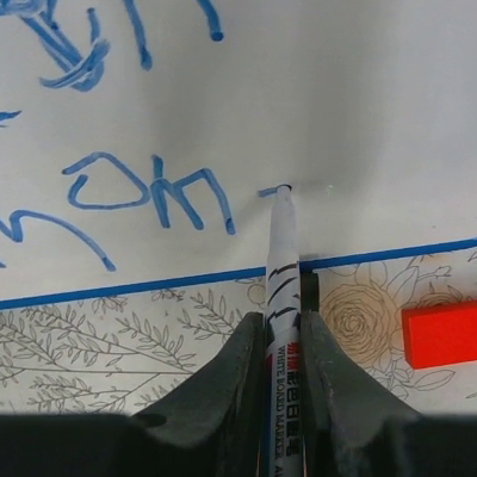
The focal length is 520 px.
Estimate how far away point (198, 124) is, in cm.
14.9
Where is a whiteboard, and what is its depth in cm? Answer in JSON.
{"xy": [43, 121], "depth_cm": 14.2}
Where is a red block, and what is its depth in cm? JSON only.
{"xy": [464, 332], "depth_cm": 23.5}
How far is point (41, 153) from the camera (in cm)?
15.1
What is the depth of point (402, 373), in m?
0.249
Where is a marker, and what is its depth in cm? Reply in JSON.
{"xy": [282, 475], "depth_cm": 10.5}
